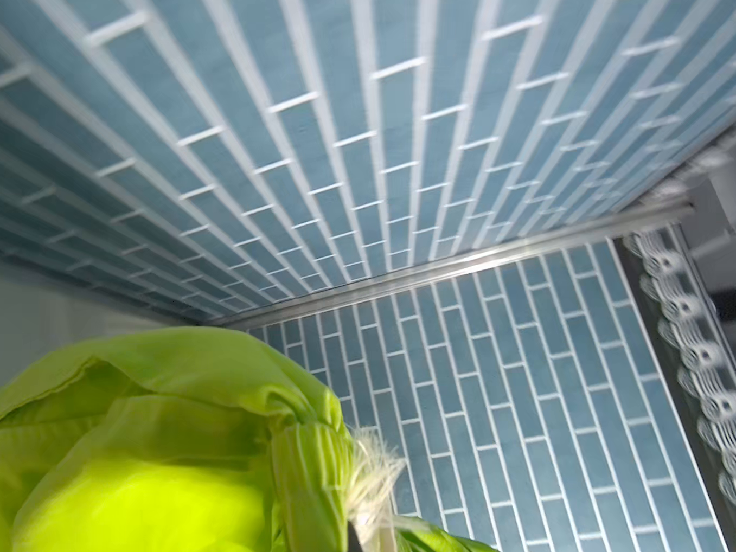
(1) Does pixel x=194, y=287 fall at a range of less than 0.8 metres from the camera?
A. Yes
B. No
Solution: A
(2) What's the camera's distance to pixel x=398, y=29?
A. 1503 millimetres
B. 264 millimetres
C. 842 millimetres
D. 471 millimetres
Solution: B
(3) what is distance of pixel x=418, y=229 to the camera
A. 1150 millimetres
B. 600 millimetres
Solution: B
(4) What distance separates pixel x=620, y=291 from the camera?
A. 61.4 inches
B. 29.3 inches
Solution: B
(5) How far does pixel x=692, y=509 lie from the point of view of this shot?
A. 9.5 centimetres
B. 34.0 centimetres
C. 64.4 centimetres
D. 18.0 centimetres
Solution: C
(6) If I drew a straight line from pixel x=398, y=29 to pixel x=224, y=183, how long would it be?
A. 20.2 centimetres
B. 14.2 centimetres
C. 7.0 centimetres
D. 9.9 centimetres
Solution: A
